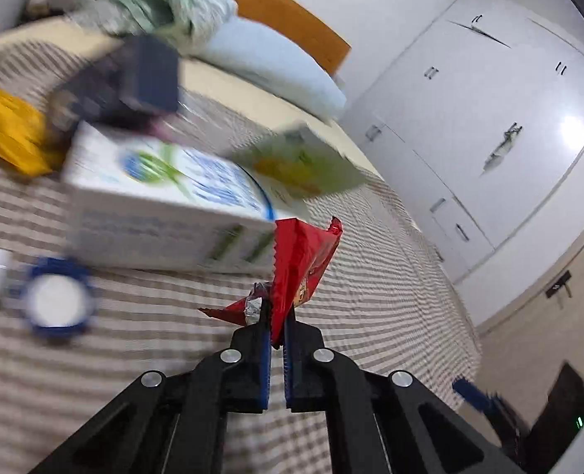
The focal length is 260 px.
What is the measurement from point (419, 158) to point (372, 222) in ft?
4.23

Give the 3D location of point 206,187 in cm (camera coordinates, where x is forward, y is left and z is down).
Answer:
(15.6, 5.5, -3.2)

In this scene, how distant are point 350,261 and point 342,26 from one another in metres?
2.04

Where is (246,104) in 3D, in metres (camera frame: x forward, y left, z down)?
(0.702, 0.137, -0.411)

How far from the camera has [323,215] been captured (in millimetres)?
453

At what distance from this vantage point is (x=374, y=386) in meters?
0.07

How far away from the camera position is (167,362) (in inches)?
4.95

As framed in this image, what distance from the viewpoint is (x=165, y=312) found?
0.15 m

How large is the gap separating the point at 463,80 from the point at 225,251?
83.55 inches

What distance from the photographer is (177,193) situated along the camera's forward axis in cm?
13.6

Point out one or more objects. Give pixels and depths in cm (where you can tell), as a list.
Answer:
- green light (580, 422)
- checked bedspread (362, 296): 35.5 cm
- white carton (162, 205): 12.9 cm
- red wrapper (300, 263): 10.4 cm
- white wardrobe (487, 130)
- yellow wrapper (0, 126)

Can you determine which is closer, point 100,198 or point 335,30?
point 100,198

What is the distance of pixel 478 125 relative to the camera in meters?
1.23

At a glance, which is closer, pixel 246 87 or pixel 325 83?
pixel 246 87

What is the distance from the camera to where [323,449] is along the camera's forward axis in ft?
0.48

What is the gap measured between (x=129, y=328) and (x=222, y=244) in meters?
0.09

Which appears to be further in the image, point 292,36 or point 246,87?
point 292,36

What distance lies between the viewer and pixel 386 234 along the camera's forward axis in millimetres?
636
